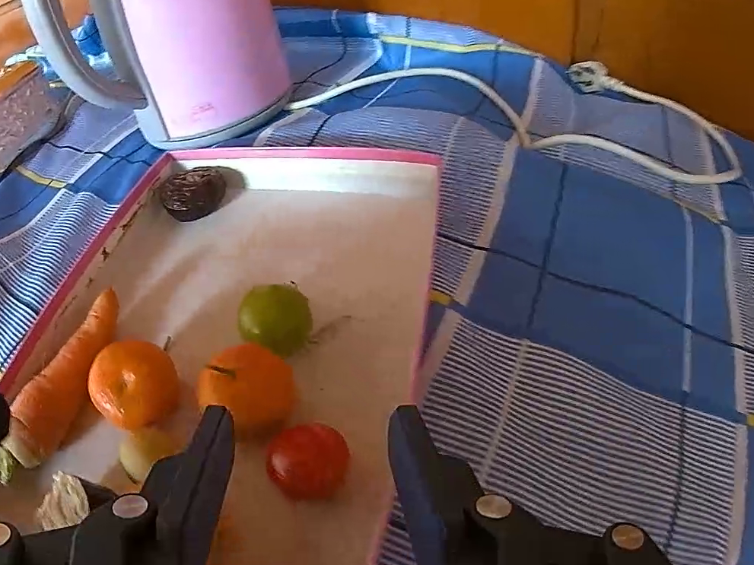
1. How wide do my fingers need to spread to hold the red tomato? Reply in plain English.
Edge to edge, the red tomato spans 3.1 centimetres.
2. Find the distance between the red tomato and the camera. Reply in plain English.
Looking through the camera, the red tomato is about 16.1 centimetres away.
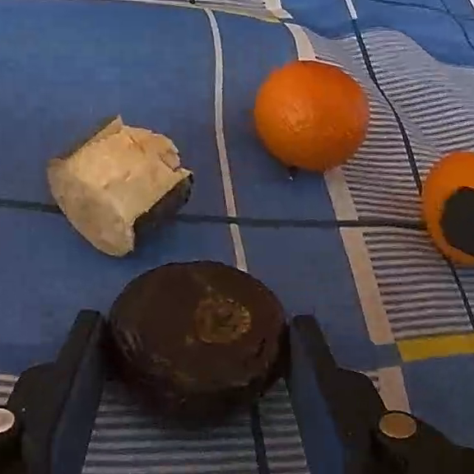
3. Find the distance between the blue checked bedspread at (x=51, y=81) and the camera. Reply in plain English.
Looking through the camera, the blue checked bedspread is about 17.0 centimetres away.
